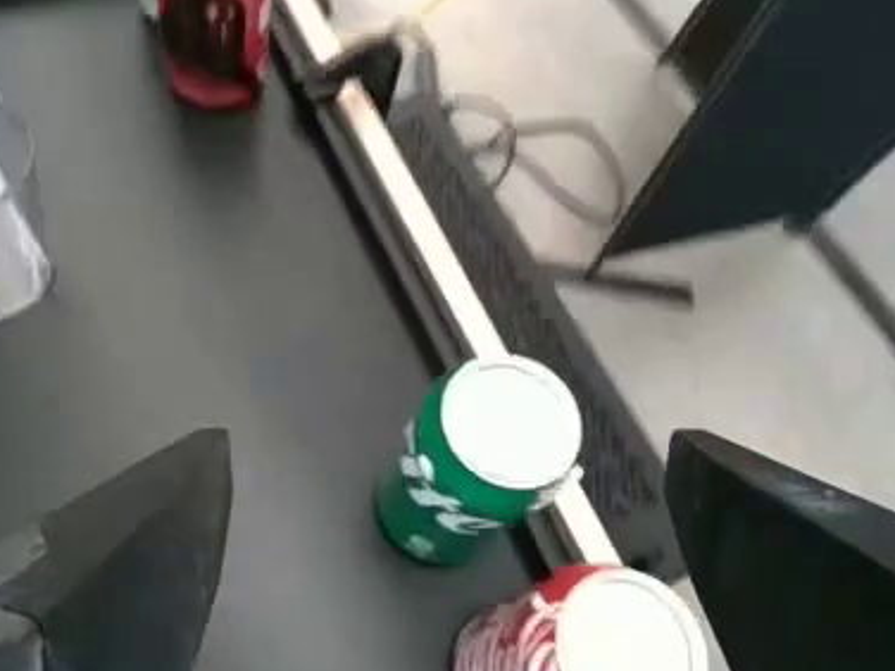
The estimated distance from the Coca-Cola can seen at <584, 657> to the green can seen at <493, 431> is 8.2 centimetres.
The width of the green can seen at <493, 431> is 5.7 centimetres.
